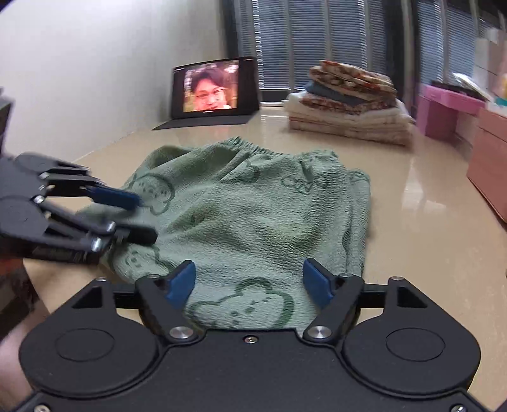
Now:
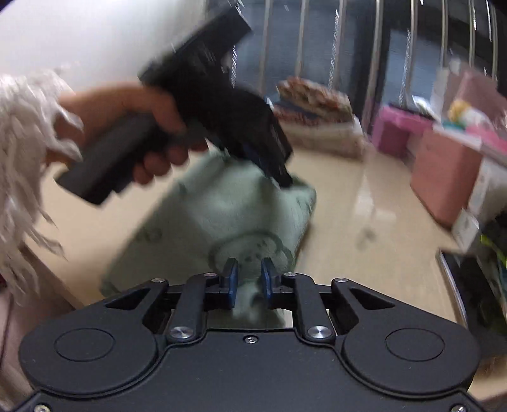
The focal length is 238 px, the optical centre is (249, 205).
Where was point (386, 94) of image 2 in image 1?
[425, 72]
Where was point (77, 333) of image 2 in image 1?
on the gripper
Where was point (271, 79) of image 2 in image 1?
[300, 65]
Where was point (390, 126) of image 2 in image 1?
[436, 106]
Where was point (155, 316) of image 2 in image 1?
on the gripper
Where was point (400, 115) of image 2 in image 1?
[445, 93]
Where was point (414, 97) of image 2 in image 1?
[455, 73]
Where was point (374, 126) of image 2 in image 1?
[418, 108]
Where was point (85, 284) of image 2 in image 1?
hidden
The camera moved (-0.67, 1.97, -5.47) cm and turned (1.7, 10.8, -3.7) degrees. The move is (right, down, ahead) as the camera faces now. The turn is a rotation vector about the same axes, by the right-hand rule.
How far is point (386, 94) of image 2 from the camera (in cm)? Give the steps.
Same point in image 1: (425, 72)
Lens distortion: too large to triangulate
Depth ≈ 67.2 cm
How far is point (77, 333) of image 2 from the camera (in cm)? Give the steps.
Same point in image 1: it moves with the camera, so can't triangulate
Depth ≈ 4.4 cm
